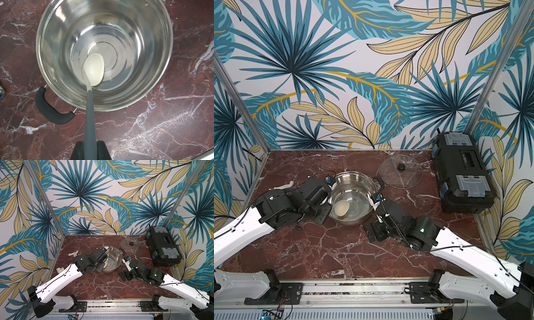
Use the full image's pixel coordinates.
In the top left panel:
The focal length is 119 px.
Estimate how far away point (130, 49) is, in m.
0.332
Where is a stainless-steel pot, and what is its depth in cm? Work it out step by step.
Location: (158, 28)
Endpoints: (35, 42), (172, 42)
Span in the image = 172 - 35 = 137 px
Actual span ≈ 25.8 cm
Depth = focal length * actual span / span in the image = 119 * 25.8 / 137 = 22.4 cm
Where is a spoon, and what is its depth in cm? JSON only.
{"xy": [93, 70], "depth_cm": 29.6}
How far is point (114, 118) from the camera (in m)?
0.319
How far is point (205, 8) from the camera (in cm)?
31.7
